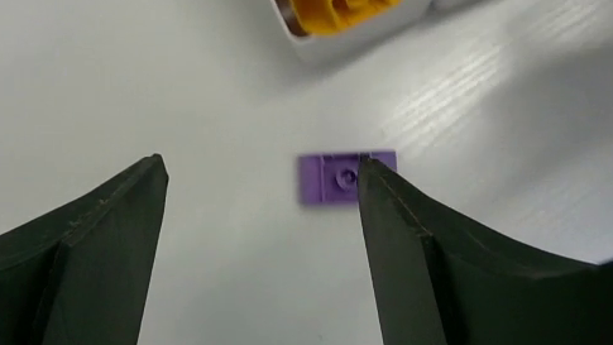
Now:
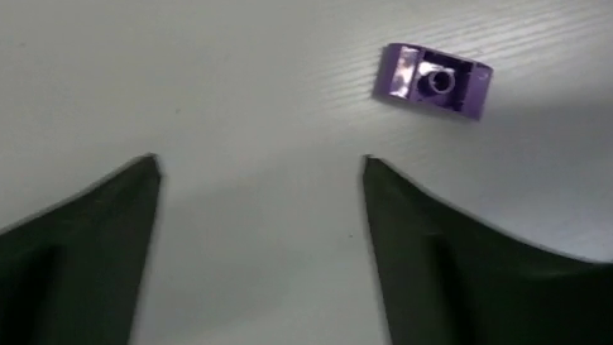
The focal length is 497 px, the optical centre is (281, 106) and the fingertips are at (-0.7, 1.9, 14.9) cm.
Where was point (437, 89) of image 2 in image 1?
[346, 184]
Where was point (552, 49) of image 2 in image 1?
[446, 111]
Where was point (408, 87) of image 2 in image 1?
[320, 192]
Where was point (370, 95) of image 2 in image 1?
[293, 204]
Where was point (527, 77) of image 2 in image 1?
[432, 144]
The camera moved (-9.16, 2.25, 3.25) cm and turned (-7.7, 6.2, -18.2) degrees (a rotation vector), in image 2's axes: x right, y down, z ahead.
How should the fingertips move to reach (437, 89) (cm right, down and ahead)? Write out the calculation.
In image 1: (346, 184)
Lens distortion: small
With the camera's turn undone = (346, 184) rotated by (7.7, -6.2, 18.2) degrees = (276, 125)
Parallax in x = 276 - 437 = -161 px
Pixels from centre = 276 - 281 = -5 px
Depth = (focal length * move right - pixels from centre * move ahead) / parallax = (497 * (-9.16) - (-5) * 3.25) / (-161) = (-4552.52 - (-16.25)) / (-161) = -4536.27 / (-161) = 28.2 cm
Right of the camera = (x - centre x) * depth / focal length = (437 - 281) * 28.2 / 497 = 8.9 cm
Down from the camera = (y - centre y) * depth / focal length = (89 - 106) * 28.2 / 497 = -1.0 cm
Offset = (right, down, depth) - fingertips = (8.9, -1.0, 28.2) - (-0.7, 1.9, 14.9) = (9.6, -2.9, 13.3) cm
Between the fingers? no
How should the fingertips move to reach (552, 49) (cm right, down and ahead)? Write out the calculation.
In image 1: (446, 111)
Lens distortion: small
With the camera's turn undone = (446, 111) rotated by (7.7, -6.2, 18.2) degrees = (390, 88)
Parallax in x = 390 - 552 = -162 px
Pixels from centre = 390 - 281 = 109 px
Depth = (focal length * move right - pixels from centre * move ahead) / parallax = (497 * (-9.16) - 109 * 3.25) / (-162) = (-4552.52 - 354.25) / (-162) = -4906.77 / (-162) = 30.3 cm
Right of the camera ≈ 16.8 cm
Down from the camera ≈ -3.5 cm
Offset = (right, down, depth) - fingertips = (16.8, -3.5, 30.3) - (-0.7, 1.9, 14.9) = (17.5, -5.4, 15.4) cm
Between the fingers? no
